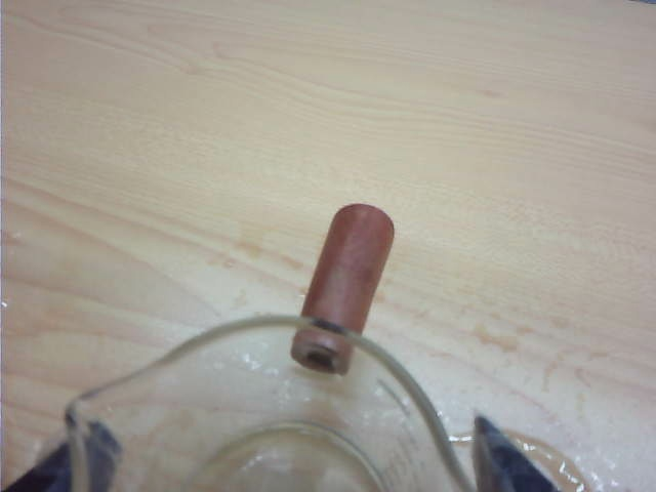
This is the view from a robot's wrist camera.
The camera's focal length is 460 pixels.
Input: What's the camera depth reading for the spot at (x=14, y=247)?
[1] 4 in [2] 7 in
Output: 2
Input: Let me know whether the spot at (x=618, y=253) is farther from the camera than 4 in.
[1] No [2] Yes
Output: 2
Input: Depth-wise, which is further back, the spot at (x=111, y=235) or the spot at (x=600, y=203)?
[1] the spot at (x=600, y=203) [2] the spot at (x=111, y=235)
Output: 1
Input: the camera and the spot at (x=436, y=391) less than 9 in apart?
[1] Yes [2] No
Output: 1
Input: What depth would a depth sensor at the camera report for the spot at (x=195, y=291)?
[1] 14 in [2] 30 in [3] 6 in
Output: 3
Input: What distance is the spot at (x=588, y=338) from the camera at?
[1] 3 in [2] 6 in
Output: 2
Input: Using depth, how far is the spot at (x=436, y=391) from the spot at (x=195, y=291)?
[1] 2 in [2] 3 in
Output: 2
